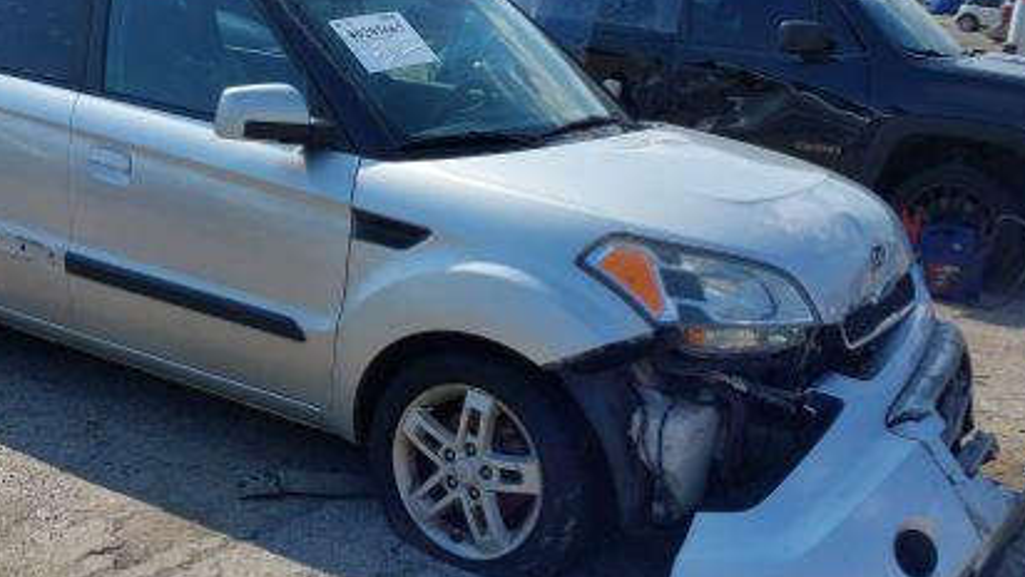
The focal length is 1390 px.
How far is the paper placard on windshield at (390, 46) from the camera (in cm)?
429.7
